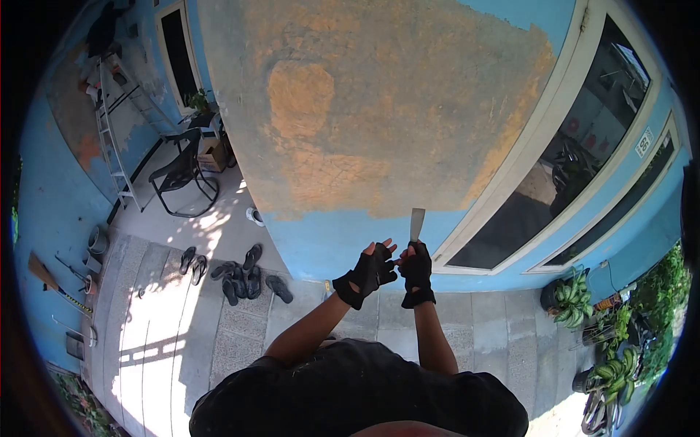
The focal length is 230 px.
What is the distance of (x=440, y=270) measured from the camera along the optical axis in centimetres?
122.4

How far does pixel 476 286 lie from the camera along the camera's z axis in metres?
1.552

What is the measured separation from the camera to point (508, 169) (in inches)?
22.64

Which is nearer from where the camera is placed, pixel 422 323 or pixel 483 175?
pixel 422 323

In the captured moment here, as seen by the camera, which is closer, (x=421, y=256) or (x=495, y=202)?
(x=421, y=256)

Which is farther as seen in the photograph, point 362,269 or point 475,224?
point 475,224

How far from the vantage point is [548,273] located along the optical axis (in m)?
1.351

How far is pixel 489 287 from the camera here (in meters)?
1.531

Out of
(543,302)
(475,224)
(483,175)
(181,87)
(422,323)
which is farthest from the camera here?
(181,87)

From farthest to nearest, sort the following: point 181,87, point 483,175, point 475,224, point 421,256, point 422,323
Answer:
point 181,87
point 475,224
point 483,175
point 421,256
point 422,323

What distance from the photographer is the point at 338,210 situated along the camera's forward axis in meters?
0.851

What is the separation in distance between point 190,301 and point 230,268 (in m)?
0.481

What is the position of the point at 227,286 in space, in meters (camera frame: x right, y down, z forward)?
(-0.999, 0.543, 1.483)

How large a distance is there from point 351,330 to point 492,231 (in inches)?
63.00

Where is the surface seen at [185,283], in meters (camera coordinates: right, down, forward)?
(-1.448, 0.566, 1.436)

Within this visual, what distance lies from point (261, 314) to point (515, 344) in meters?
2.188

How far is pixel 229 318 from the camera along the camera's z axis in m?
1.385

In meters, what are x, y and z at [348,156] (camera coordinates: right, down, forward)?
(-0.023, -0.170, 0.622)

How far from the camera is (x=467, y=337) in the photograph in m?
1.438

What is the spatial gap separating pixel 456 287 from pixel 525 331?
98.8 centimetres

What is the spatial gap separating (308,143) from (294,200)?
27.8 cm

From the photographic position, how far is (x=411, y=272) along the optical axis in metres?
0.542

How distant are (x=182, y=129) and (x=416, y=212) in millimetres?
2619
